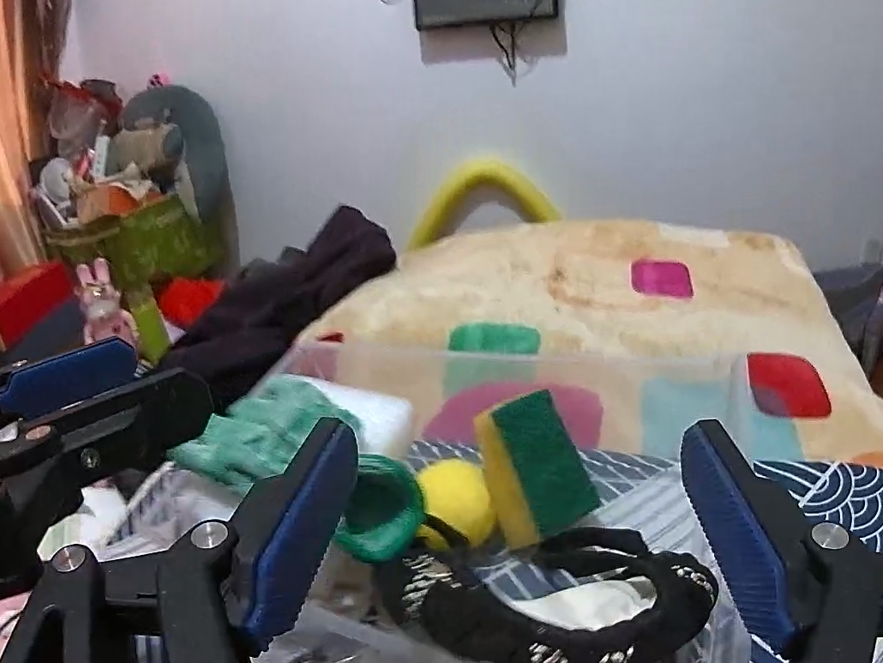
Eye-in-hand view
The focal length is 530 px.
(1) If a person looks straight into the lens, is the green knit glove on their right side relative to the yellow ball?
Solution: Yes.
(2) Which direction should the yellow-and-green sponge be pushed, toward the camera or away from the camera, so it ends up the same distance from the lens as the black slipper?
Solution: Toward the camera.
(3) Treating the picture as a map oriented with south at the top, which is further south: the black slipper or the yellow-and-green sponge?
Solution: The yellow-and-green sponge.
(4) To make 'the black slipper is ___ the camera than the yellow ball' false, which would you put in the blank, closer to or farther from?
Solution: Farther from.
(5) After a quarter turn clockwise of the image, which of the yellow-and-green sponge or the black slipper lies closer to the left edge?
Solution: The black slipper.
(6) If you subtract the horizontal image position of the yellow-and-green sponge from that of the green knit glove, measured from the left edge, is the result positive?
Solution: No.
